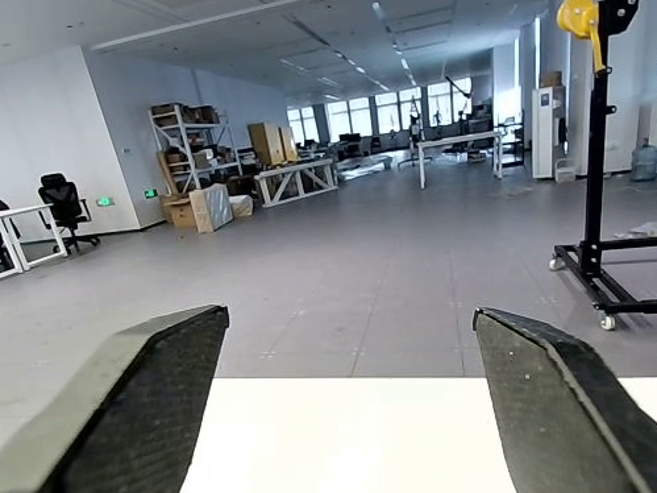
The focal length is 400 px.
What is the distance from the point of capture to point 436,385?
1.334 feet

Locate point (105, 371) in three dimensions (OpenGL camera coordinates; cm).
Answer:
(-3.5, -2.0, -6.5)

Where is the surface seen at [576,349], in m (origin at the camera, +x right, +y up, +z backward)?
(0.042, -0.017, -0.063)

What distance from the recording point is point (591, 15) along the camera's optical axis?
1.722 m

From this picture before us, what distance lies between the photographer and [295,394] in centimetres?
44.2

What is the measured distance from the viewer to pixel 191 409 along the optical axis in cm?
8.1

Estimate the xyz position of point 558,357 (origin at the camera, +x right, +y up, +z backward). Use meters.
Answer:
(0.038, -0.018, -0.062)

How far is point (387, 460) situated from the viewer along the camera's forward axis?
1.063ft

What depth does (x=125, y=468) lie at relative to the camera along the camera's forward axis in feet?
0.204

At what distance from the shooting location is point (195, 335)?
85mm

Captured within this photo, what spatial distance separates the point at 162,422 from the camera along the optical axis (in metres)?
0.071

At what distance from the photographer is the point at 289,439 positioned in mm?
374

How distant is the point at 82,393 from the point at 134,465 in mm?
15

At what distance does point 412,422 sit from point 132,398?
0.350 metres
